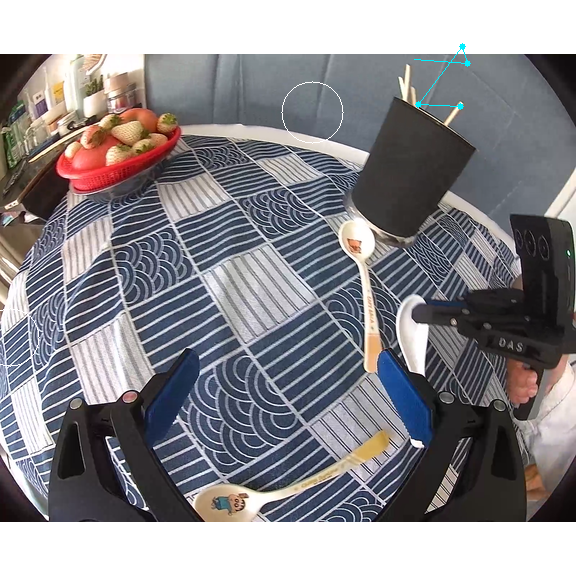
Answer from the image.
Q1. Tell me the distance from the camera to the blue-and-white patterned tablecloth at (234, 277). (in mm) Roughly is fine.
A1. ~187 millimeters

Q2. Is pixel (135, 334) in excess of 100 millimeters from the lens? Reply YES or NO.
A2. YES

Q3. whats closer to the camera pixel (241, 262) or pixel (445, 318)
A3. pixel (445, 318)

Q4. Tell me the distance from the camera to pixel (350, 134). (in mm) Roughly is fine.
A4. ~355 millimeters

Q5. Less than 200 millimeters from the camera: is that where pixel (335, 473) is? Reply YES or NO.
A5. YES

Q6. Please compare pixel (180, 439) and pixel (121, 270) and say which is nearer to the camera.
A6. pixel (180, 439)

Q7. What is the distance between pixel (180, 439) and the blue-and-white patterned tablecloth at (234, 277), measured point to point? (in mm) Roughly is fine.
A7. ~138 millimeters

